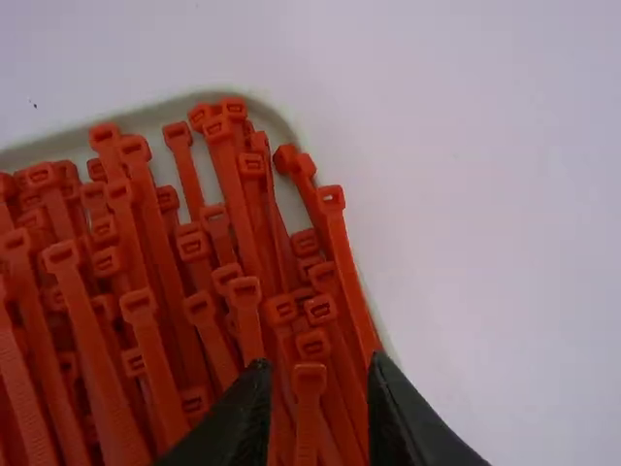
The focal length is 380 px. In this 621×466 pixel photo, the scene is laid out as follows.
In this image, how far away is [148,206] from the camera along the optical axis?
121 mm

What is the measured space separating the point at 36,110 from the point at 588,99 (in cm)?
22.6

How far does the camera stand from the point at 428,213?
5.69 inches

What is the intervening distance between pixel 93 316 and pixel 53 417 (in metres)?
0.028

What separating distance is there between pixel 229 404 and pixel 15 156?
121 mm

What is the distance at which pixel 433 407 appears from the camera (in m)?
0.127

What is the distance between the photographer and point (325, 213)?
12.0 centimetres

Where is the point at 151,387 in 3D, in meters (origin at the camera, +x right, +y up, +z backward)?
(-0.046, -0.042, -0.104)

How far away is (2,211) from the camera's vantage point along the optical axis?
11.9 cm

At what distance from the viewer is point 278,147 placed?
133 mm

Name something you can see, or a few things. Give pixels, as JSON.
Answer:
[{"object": "ties", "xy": [147, 291]}]

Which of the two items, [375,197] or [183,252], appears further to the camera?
[375,197]

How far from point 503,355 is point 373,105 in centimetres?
10.7

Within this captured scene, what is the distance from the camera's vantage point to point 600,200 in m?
0.151

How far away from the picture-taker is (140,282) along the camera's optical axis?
114mm

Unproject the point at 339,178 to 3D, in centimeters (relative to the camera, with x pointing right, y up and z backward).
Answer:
(0.8, 2.2, -14.5)

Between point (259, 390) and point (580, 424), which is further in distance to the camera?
point (580, 424)

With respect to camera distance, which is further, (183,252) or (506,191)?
(506,191)
